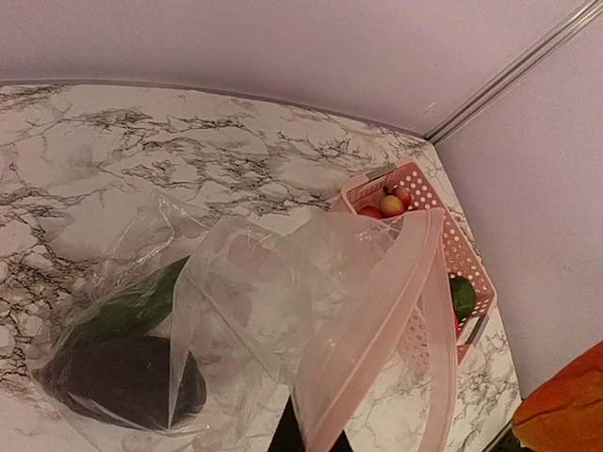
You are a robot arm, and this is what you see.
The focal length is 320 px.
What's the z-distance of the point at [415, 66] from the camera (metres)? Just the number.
0.546
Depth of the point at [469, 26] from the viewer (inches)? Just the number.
18.1
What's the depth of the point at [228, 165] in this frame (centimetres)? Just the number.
42.1
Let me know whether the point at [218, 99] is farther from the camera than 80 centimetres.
no
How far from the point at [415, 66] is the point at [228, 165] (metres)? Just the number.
0.419
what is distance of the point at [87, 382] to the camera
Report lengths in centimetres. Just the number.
20.9
